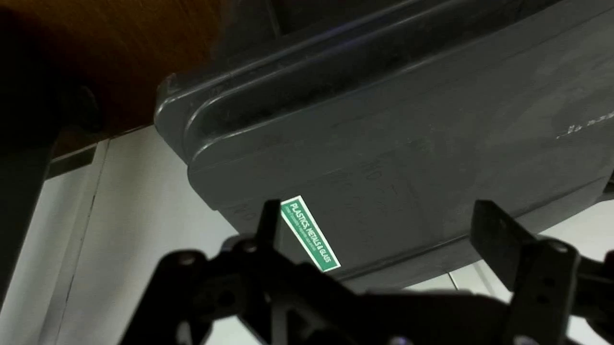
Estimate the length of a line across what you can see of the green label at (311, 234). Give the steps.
Physical size ≈ 3.3 cm
Edge pixels: (299, 241), (320, 229)
Size in pixels = √((320 - 299)² + (241 - 229)²) = 24 px
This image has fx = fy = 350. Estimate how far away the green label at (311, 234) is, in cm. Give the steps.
Distance = focal length × physical size / size in pixels = 350 × 3.3 / 24 = 48.1 cm
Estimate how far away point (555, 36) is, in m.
0.321
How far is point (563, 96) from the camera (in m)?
0.382
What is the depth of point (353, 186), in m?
0.404
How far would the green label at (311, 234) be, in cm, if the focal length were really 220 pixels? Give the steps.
Distance = focal length × physical size / size in pixels = 220 × 3.3 / 24 = 30.2 cm
